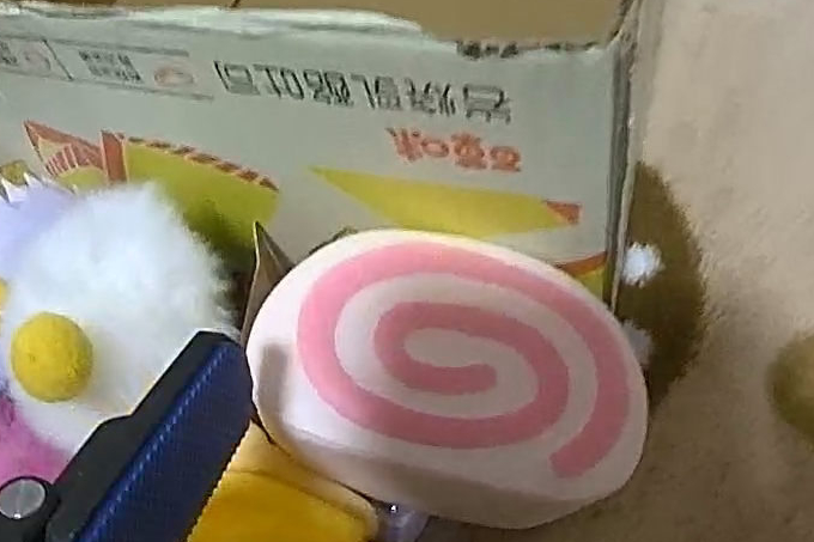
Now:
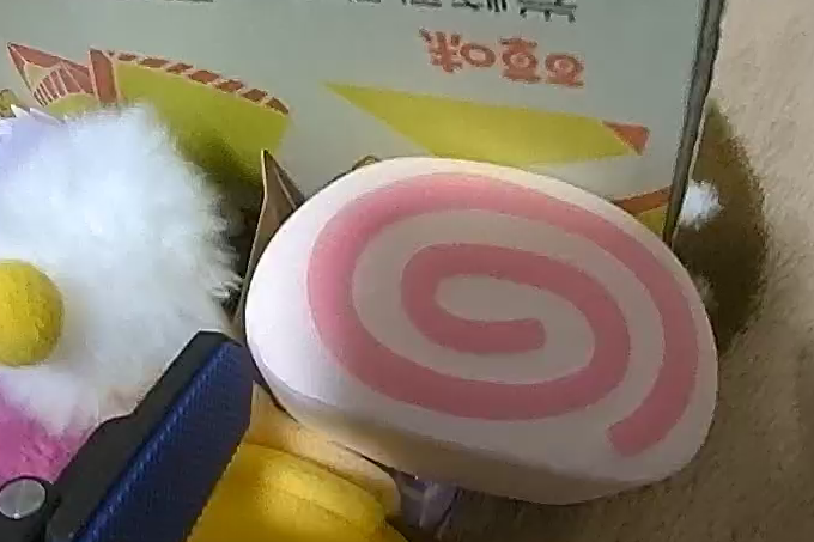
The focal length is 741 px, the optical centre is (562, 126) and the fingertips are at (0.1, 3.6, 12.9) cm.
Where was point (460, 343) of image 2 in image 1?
[425, 385]
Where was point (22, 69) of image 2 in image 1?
[35, 144]
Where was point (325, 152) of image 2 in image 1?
[308, 224]
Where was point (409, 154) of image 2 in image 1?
[381, 227]
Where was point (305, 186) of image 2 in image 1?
[293, 254]
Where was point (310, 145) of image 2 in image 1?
[295, 218]
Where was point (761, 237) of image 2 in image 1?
[699, 291]
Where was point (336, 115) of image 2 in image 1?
[318, 193]
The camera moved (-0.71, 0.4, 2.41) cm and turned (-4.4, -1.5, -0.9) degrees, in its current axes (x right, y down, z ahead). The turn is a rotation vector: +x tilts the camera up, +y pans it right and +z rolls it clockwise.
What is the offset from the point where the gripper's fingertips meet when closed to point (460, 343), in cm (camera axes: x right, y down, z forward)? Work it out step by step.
In image 1: (425, 385)
Lens distortion: too large to triangulate
Depth by eye ≈ 11.3 cm
Right of the camera = (x - centre x) × depth / focal length = (460 - 562) × 11.3 / 741 = -1.6 cm
Down from the camera = (y - centre y) × depth / focal length = (343 - 126) × 11.3 / 741 = 3.3 cm
From the fingertips = (right, down, depth) - fingertips = (-1.6, 3.3, 11.3) - (0.1, 3.6, 12.9) = (-1.7, -0.3, -1.6) cm
Is that point where the fingertips would close? yes
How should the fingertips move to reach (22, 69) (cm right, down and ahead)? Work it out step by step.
In image 1: (35, 144)
Lens distortion: large, but it has little effect on this depth
Corrected for the turn = (35, 144) rotated by (4.4, 1.5, 0.9) degrees = (63, 79)
Shift in x = 63 - 22 = 41 px
Pixels from centre = 63 - 562 = -499 px
Depth = (focal length × move right - pixels from centre × move ahead) / shift = (741 × (-0.71) - (-499) × 2.41) / 41 = (-526.11 - (-1202.59)) / 41 = 676.48 / 41 = 16.5 cm
Right of the camera ≈ -15.0 cm
Down from the camera ≈ -1.6 cm
From the fingertips = (right, down, depth) - fingertips = (-15.0, -1.6, 16.5) - (0.1, 3.6, 12.9) = (-15.1, -5.2, 3.6) cm
Is that point where the fingertips would close? no
